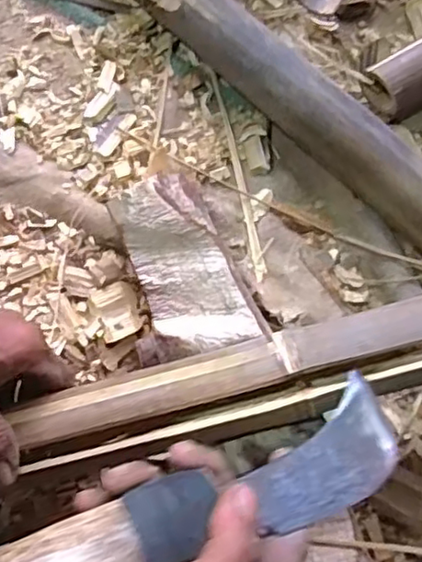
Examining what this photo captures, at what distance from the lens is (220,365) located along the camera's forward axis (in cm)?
43.7

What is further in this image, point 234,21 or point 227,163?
point 227,163

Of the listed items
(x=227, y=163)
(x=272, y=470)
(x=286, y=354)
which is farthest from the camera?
(x=227, y=163)

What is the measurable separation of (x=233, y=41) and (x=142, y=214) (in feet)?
0.529

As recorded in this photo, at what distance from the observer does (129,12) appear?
20.95 inches

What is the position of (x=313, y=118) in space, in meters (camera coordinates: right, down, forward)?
(0.078, -0.128, 0.493)

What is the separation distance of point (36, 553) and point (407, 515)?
304 mm

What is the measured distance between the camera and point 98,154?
20.63 inches

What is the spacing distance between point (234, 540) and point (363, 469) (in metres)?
0.102

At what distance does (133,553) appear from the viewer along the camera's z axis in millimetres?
320

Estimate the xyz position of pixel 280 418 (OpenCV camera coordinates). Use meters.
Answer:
(0.042, 0.085, 0.441)

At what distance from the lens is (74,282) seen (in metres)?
0.513

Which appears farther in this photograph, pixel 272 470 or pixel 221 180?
pixel 221 180

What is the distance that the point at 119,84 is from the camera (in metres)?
0.533

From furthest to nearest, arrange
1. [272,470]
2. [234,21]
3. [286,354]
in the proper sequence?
[234,21] > [286,354] > [272,470]

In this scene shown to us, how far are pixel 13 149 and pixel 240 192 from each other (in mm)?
196

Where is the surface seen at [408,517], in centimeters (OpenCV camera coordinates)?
(13.8, 16.4, 51.7)

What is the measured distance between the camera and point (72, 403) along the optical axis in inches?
16.99

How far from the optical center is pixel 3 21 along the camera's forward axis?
1.719ft

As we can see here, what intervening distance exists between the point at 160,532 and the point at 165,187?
0.236m

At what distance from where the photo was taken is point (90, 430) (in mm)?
425

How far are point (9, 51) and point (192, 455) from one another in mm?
376

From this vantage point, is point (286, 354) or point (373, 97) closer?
point (286, 354)
